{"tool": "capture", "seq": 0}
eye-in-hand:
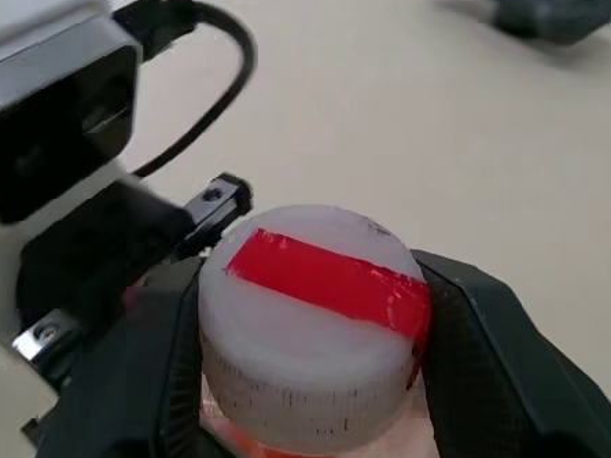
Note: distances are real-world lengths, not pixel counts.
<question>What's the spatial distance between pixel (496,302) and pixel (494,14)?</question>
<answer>It comes to 62.9 centimeters.</answer>
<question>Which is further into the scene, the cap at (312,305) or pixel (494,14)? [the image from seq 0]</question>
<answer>Pixel (494,14) is further away.</answer>
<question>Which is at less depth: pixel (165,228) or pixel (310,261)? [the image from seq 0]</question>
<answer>Pixel (310,261).</answer>
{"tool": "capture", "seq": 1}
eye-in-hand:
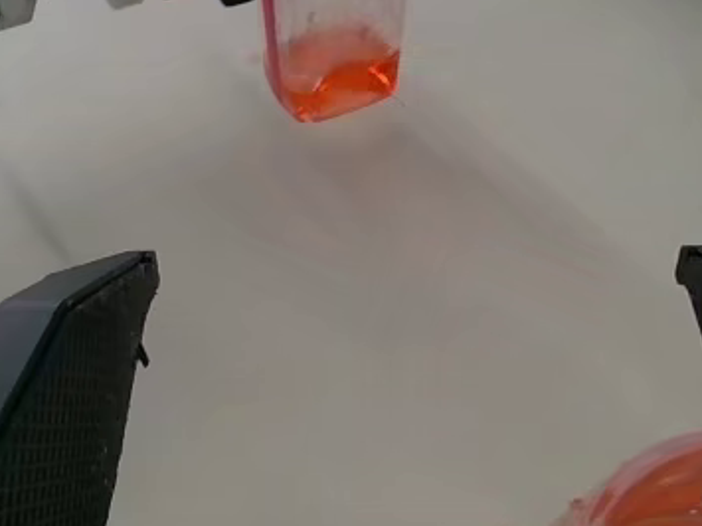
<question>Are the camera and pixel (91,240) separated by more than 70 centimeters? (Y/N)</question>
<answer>N.</answer>
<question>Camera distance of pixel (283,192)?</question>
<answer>Depth: 36.9 centimeters.</answer>
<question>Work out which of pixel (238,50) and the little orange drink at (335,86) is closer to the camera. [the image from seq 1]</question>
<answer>The little orange drink at (335,86) is the nearer one.</answer>
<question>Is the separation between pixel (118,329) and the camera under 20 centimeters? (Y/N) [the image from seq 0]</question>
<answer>Y.</answer>
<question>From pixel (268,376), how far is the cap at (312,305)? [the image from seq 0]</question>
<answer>About 1.3 centimeters, straight-line.</answer>
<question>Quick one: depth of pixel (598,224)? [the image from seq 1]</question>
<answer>Its depth is about 36.3 centimeters.</answer>
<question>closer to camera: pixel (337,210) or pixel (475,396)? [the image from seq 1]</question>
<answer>Pixel (475,396) is nearer the lens.</answer>
